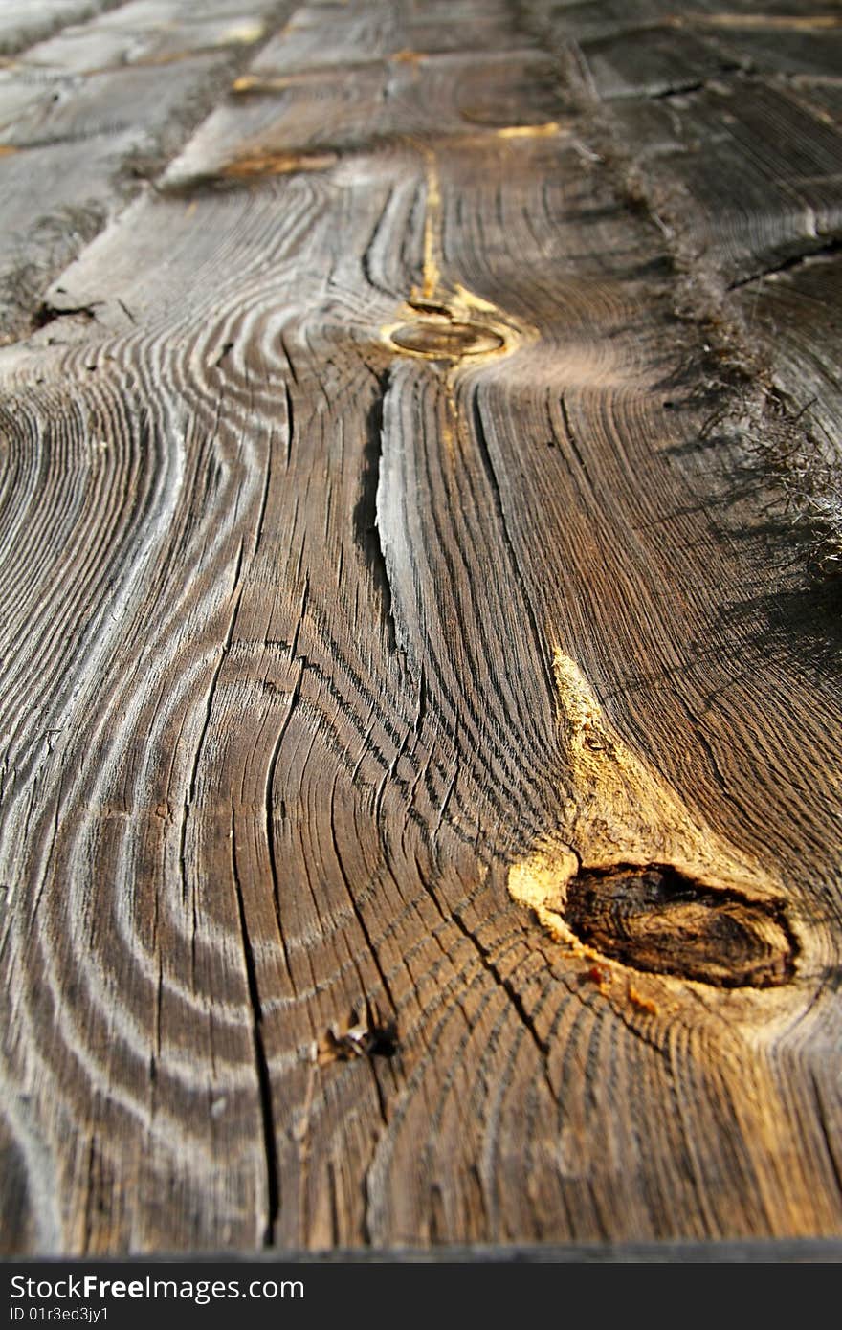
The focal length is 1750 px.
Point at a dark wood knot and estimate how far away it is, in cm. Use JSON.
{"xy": [681, 926], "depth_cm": 29.2}
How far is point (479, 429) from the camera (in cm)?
41.7
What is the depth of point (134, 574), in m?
0.376
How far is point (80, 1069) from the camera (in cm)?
27.9
